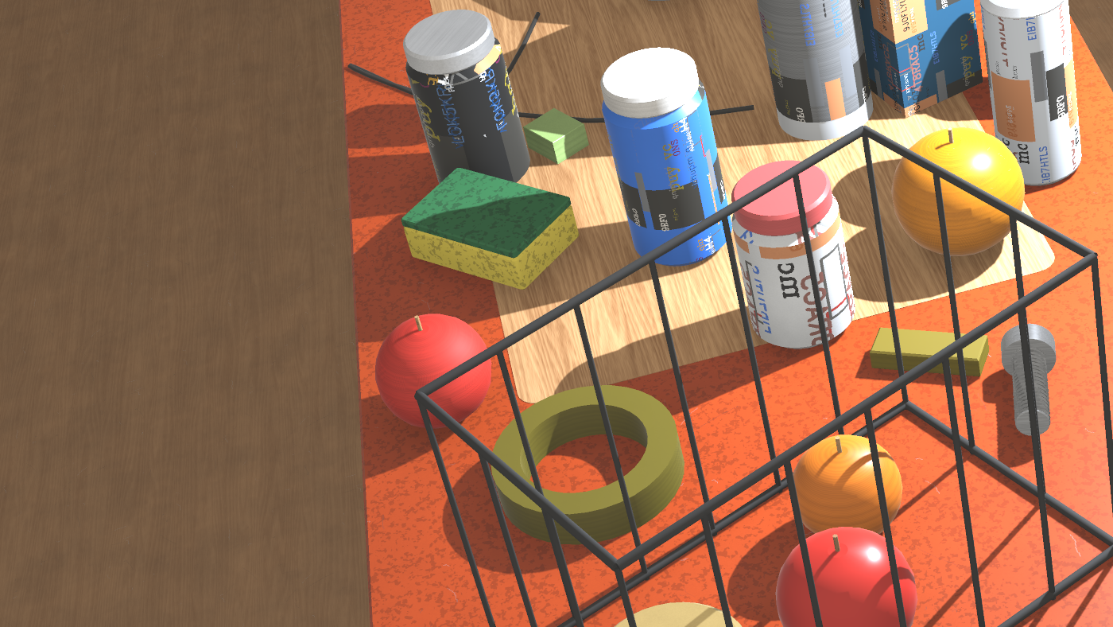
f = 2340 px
the sponge seen at (490, 227)–point (615, 392) distance ... 0.2 m
the bolt seen at (1041, 371)–point (878, 335) distance ... 0.1 m
point (638, 17)–point (772, 164) distance ... 0.4 m
point (649, 414)–the jar seen at (465, 96) distance ... 0.3 m
